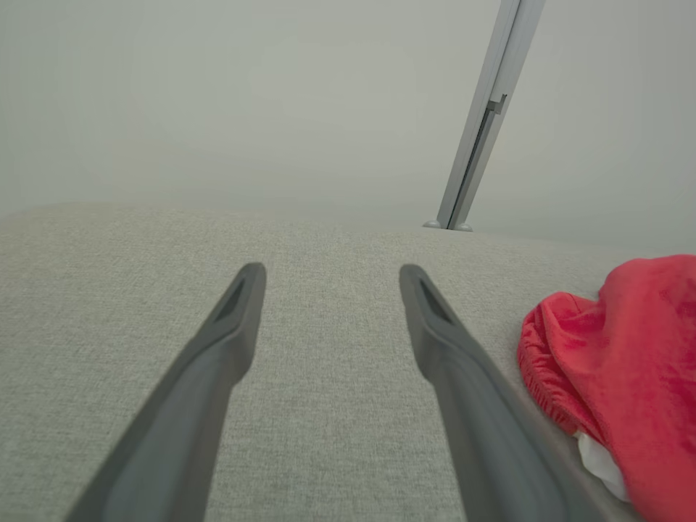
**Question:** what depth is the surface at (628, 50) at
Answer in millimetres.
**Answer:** 587

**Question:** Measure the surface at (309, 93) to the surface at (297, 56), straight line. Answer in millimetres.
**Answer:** 62

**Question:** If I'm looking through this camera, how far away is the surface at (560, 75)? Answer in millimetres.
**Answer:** 612

